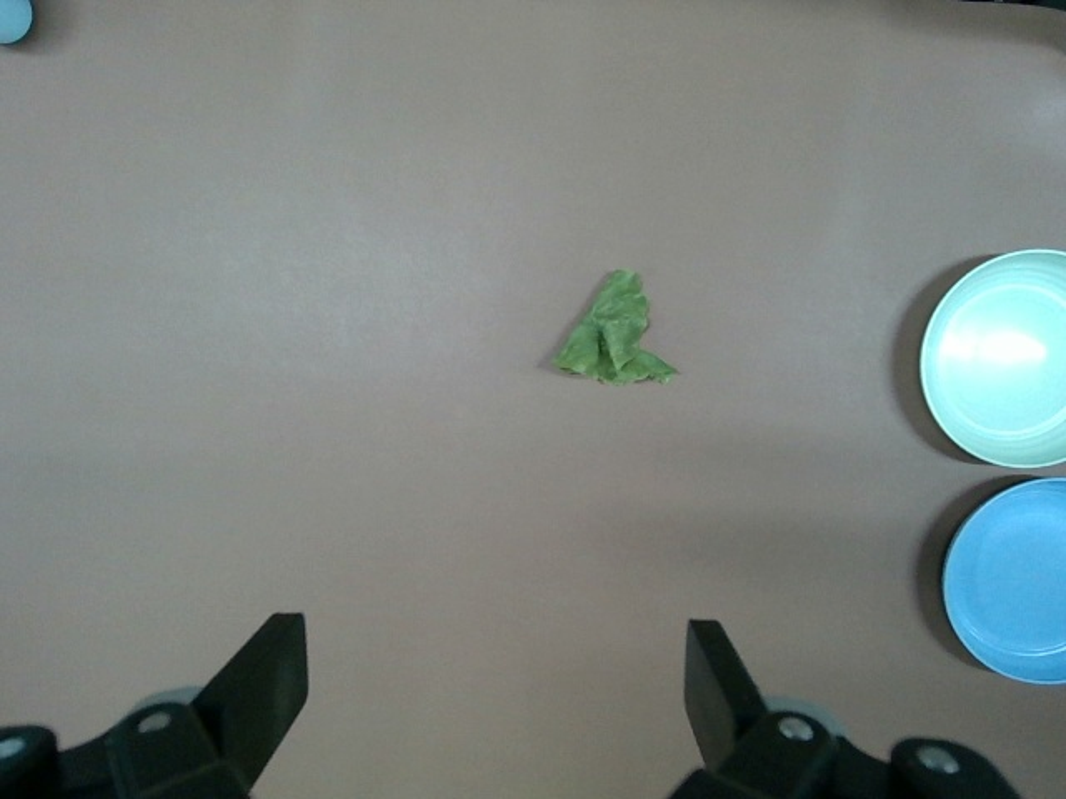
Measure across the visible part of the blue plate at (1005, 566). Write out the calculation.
True span ~ 17.4 cm
Opposite edges: (1004, 491), (1004, 673)
Apparent span = 673 - 491 = 182 px
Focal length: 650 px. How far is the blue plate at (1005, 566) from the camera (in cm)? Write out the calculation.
Depth = focal length * true span / apparent span = 650 * 17.4 / 182 = 62.1 cm
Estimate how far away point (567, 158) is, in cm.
60.0
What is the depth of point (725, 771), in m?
0.094
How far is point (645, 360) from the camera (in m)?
0.600
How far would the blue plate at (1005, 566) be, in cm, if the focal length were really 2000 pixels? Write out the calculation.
Depth = focal length * true span / apparent span = 2000 * 17.4 / 182 = 191.2 cm
